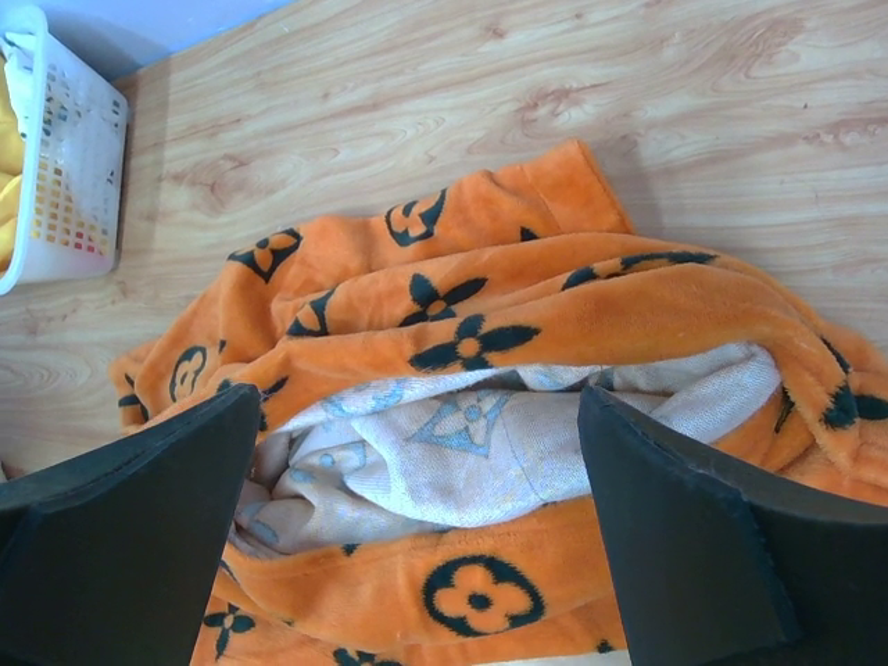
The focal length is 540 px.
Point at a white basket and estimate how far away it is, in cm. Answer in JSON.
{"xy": [65, 235], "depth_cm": 49.5}
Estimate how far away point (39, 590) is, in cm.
6.9
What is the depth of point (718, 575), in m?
0.08
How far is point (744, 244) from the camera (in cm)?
27.9
